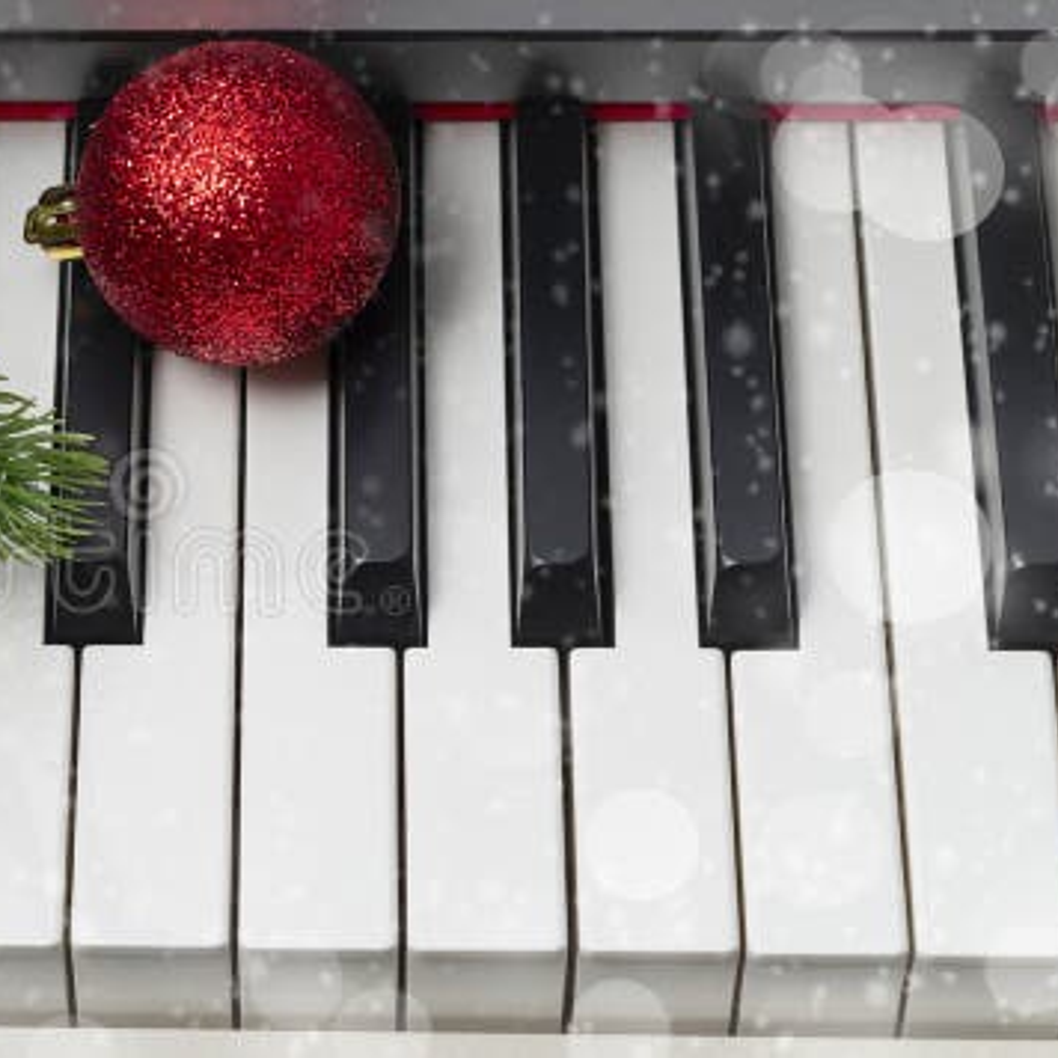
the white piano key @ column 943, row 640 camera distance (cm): 57.8
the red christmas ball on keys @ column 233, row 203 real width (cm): 4.6
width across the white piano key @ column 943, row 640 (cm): 2.1
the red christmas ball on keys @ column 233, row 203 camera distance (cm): 56.6
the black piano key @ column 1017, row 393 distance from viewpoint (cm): 59.0
